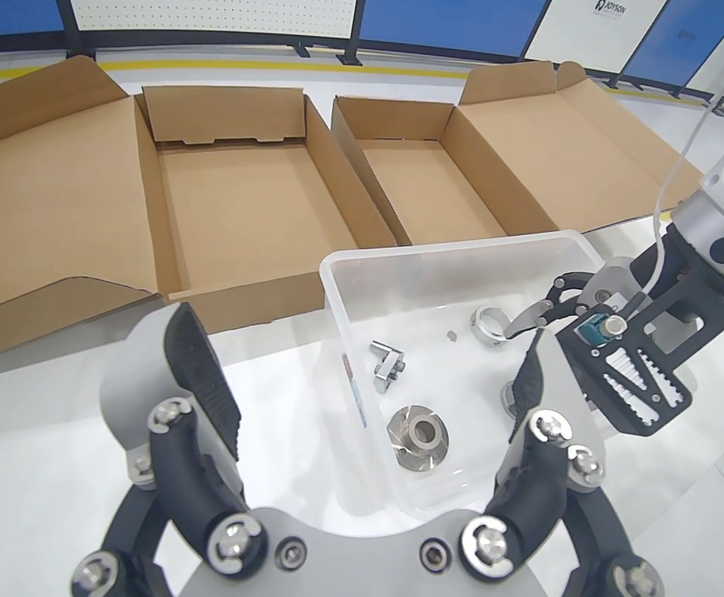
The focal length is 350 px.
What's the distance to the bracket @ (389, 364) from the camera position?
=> 32.9 cm
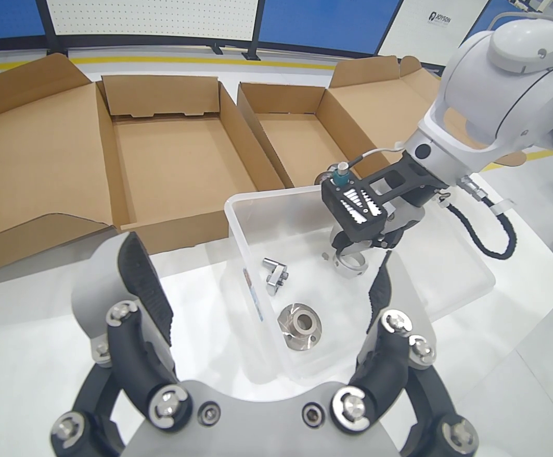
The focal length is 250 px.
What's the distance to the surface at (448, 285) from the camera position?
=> 36.3 cm
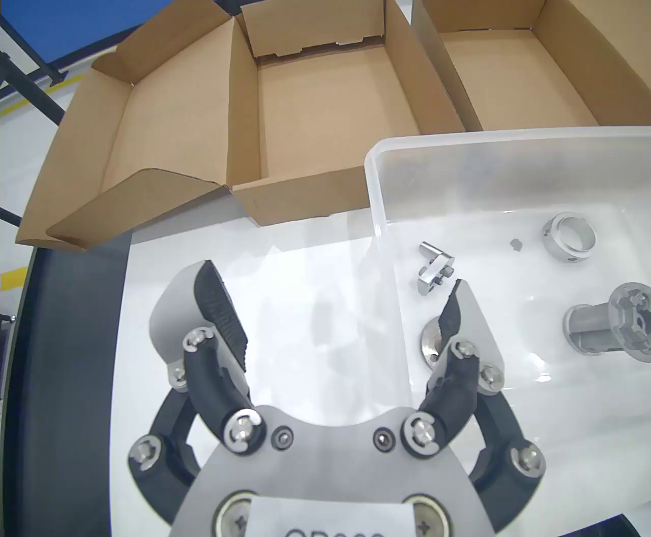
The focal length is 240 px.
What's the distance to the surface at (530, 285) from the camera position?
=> 22.1 cm
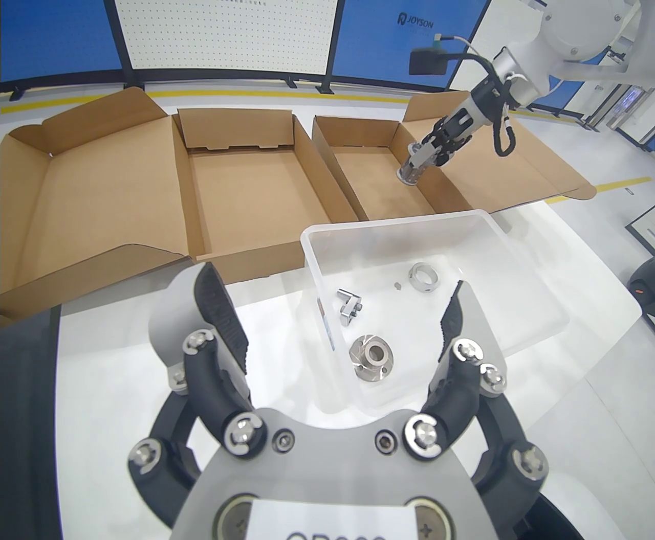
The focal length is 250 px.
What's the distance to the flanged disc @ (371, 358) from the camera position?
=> 30.3 cm
